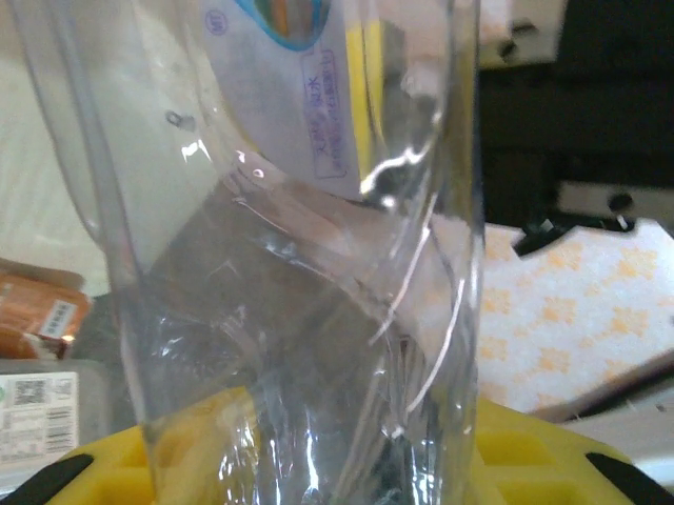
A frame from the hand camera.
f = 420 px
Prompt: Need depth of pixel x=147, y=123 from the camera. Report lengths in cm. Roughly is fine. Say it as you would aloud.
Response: Seventeen centimetres.

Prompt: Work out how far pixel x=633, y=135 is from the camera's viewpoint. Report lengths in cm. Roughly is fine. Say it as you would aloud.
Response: Eleven centimetres.

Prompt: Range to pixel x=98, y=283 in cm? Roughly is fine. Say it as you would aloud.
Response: Thirty-six centimetres.

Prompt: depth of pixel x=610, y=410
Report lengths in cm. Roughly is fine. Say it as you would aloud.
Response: Sixty-eight centimetres.

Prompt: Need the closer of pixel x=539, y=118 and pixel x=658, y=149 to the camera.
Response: Pixel x=658, y=149.

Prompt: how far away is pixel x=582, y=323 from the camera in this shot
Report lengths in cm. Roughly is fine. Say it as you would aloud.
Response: Sixty-five centimetres.

